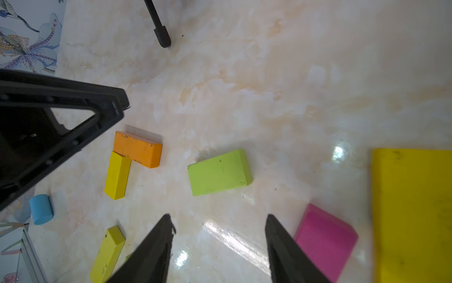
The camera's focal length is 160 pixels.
[request] To grasp the lime block at pixel (220, 173), what opening width is needed? I need it in cm. Just the number.
[reply] 3.0
[request] How far is the magenta block at pixel (325, 240) from the lime block at pixel (220, 173)? I need it in cm. Just the number.
[reply] 8.8
[request] So how far away from us is the magenta block at pixel (325, 240) in this picture? I need it in cm. Just the number.
[reply] 10.5
[request] I'd like the distance from the camera to the lime block at pixel (220, 173). I need it in cm. Just the number.
[reply] 14.7
